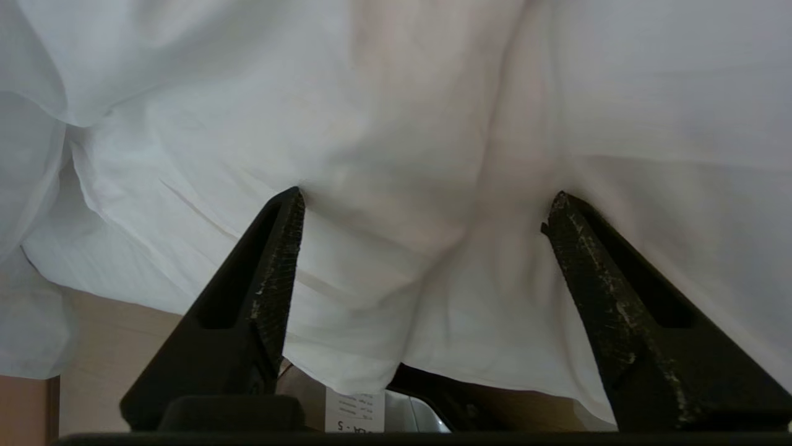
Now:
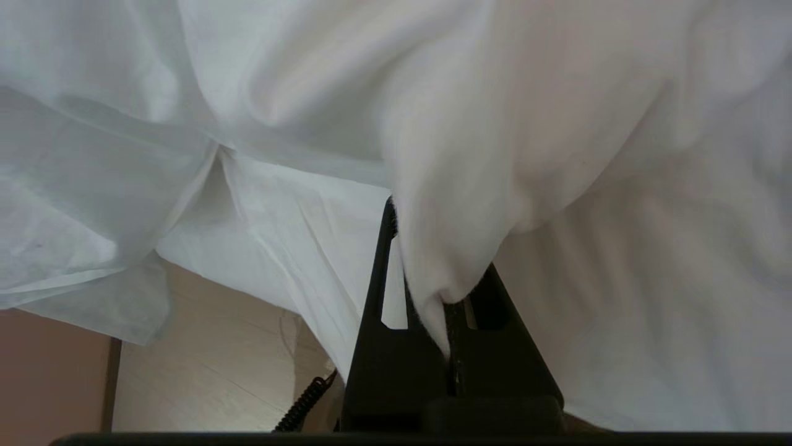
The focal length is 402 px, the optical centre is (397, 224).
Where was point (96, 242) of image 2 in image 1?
out of view
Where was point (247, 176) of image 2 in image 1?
[98, 169]
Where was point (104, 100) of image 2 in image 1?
out of view
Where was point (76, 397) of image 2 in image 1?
out of view
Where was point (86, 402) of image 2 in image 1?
out of view
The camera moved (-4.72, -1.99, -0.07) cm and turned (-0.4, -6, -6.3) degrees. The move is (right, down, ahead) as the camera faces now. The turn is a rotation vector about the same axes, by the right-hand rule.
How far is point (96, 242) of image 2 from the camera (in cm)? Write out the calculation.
Same point in image 1: out of view, so can't triangulate
Depth ≈ 24.1 cm
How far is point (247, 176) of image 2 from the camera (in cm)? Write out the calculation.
Same point in image 1: (98, 169)
Lens distortion: small
Without the rotation = (98, 169) rotated by (0.4, 6, 6.3) degrees = (166, 142)
Parallax in x = 166 - 247 = -81 px
Pixels from centre = 166 - 397 = -231 px
Depth = (focal length · move right - pixels from centre · move ahead) / parallax = (402 · (-4.72) - (-231) · (-0.07)) / (-81) = (-1897.44 - 16.17) / (-81) = -1913.61 / (-81) = 23.6 cm
